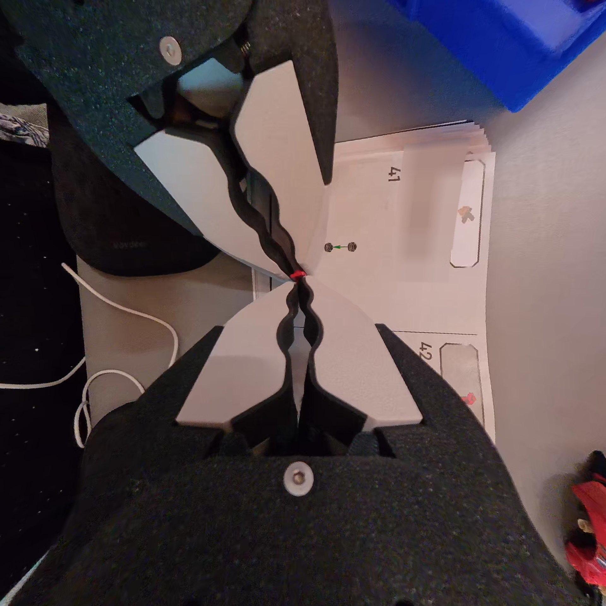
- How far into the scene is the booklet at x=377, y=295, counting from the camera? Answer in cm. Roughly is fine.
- 15 centimeters
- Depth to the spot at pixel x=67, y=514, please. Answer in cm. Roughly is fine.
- 20 centimeters
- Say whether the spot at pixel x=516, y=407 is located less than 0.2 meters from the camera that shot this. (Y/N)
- Y
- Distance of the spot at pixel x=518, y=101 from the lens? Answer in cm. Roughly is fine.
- 10 centimeters
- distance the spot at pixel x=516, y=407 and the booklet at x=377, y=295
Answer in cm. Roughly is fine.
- 9 centimeters
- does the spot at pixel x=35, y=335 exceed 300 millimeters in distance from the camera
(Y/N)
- N
